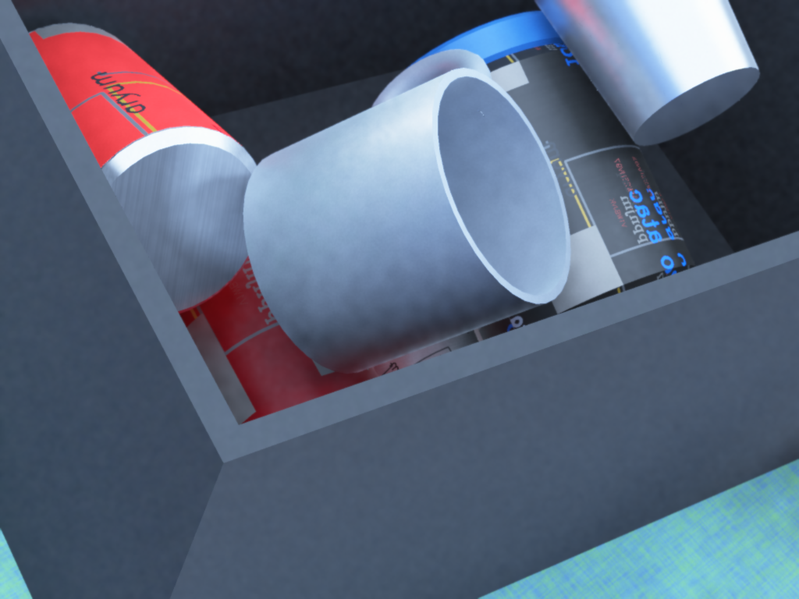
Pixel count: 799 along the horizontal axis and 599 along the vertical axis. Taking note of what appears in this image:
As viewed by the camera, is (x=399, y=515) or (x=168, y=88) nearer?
(x=399, y=515)

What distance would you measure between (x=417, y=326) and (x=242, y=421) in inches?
3.58

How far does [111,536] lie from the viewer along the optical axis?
1.693ft

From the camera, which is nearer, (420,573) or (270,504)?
(270,504)

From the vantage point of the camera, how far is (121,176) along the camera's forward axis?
0.56 meters

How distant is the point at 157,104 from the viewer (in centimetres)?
58.7

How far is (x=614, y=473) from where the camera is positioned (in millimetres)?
615

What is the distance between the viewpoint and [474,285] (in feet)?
1.80

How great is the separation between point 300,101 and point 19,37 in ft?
1.03

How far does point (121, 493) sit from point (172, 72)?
0.27m

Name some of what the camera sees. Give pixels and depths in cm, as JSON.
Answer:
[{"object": "mug", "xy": [395, 225], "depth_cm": 54.6}]

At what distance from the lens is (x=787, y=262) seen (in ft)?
1.68

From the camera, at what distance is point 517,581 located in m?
0.68

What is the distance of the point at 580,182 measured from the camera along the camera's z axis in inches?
24.54

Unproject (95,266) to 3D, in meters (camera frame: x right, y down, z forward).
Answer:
(-0.083, -0.009, 0.461)

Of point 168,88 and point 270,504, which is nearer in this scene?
point 270,504

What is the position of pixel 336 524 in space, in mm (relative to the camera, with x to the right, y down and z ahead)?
(-19, 67, 505)

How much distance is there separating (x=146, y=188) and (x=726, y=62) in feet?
0.68
